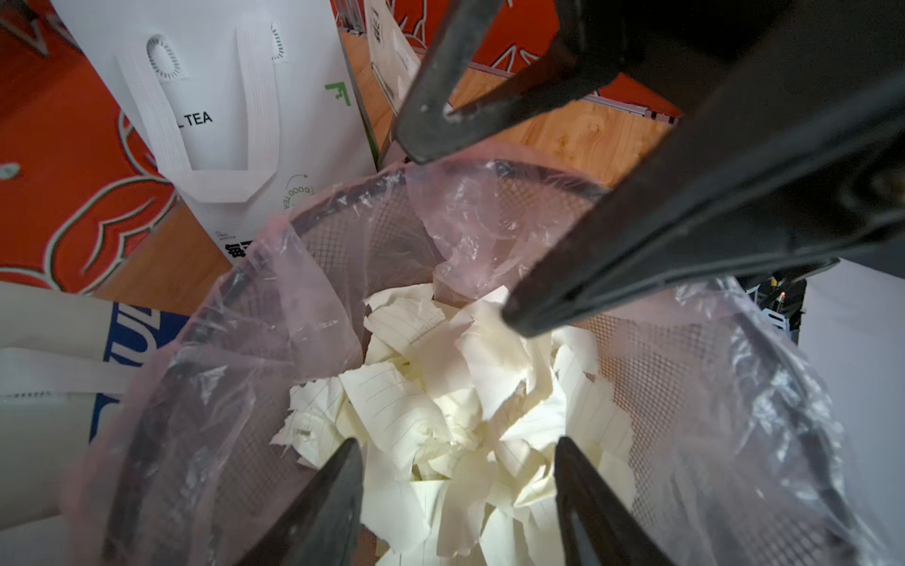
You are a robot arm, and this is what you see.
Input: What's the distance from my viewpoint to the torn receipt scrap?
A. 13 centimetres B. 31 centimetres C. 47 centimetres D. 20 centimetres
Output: D
